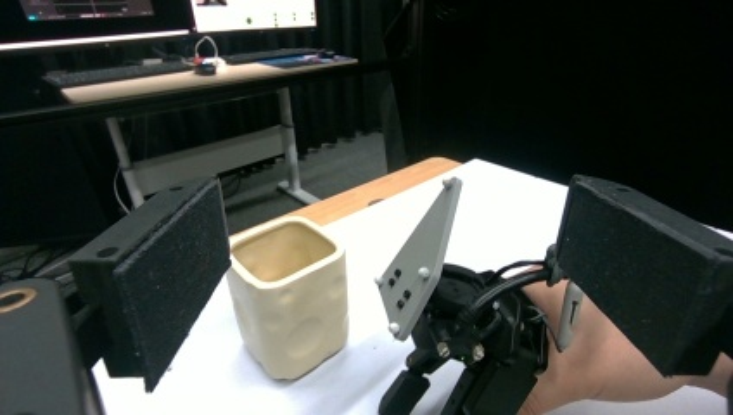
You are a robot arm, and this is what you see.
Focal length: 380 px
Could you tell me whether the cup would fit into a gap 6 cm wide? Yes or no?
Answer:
No
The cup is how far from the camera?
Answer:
27.1 cm
